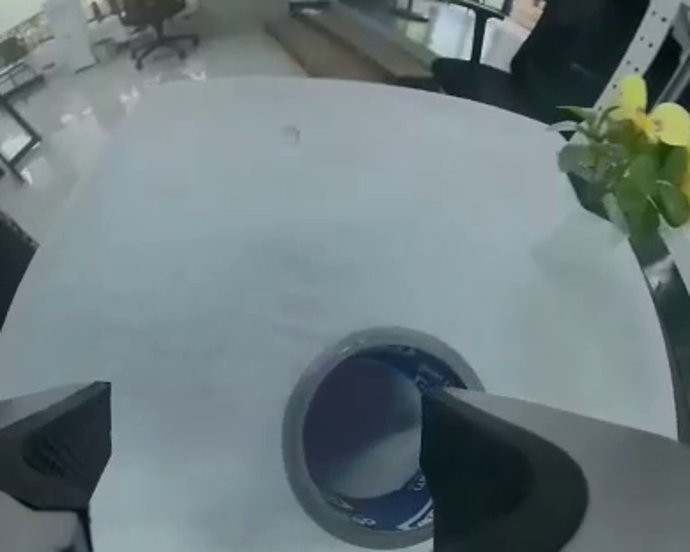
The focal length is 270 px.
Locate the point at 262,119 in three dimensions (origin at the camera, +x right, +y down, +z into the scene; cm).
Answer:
(-7.9, -16.5, 24.4)

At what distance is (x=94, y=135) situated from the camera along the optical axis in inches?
41.51

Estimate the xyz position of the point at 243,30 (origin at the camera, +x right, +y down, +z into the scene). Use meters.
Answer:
(-0.786, -2.244, 1.767)

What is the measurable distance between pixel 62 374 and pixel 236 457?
0.134 meters

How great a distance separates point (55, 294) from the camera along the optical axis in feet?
0.429

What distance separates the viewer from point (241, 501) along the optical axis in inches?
4.61

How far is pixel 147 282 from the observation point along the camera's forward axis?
6.10 inches

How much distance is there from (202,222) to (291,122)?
146 millimetres

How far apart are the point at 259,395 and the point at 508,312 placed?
186mm

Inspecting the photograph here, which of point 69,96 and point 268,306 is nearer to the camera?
point 268,306

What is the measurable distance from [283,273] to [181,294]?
0.238ft

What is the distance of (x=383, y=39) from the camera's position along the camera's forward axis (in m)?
1.579

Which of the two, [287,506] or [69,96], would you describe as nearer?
[287,506]

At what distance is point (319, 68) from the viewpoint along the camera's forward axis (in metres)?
1.417

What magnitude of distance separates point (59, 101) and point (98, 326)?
2786 mm

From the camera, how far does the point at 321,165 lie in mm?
229

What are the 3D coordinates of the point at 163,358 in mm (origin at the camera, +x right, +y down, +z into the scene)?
(-110, 54, 139)

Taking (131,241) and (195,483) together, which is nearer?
(195,483)

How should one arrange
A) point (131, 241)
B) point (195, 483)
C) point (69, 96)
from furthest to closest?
point (69, 96)
point (131, 241)
point (195, 483)

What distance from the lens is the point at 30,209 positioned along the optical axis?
2.631 ft

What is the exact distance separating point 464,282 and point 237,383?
0.172 meters

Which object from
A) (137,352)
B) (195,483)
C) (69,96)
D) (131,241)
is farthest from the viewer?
(69,96)

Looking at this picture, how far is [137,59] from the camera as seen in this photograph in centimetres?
132.9
